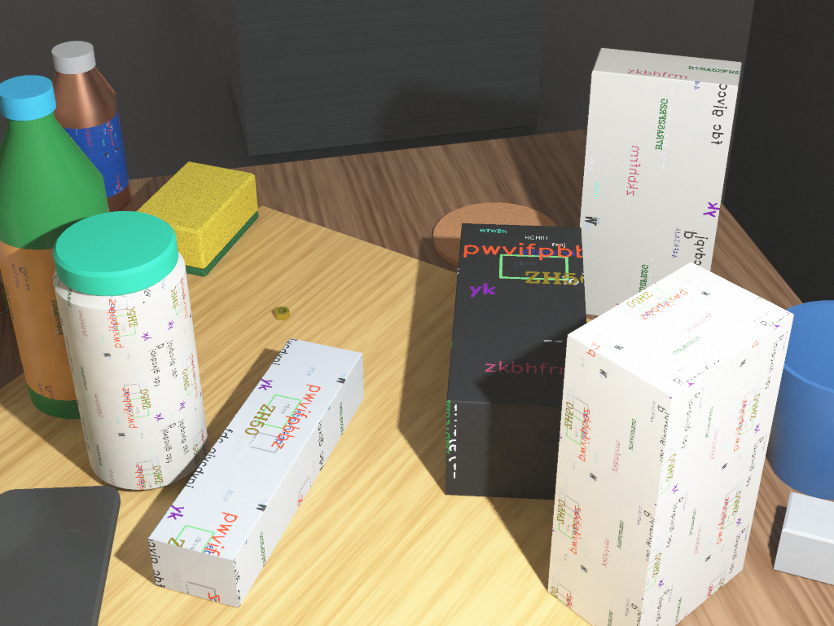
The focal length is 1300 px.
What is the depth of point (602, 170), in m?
0.833
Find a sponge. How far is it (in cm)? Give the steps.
Location: (205, 212)
Edges: (173, 175), (236, 241)
Size in pixels = sqrt((236 - 173)**2 + (241 - 175)**2) = 91 px
Real size ~ 6.9 cm
Distance = focal length * real size / size in pixels = 1300 * 6.9 / 91 = 98.6 cm
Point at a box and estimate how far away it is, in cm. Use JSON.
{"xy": [511, 357], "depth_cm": 74.2}
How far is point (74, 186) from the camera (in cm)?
73.1
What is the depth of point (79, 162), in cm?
73.7
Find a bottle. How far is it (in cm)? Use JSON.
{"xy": [91, 116], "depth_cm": 96.3}
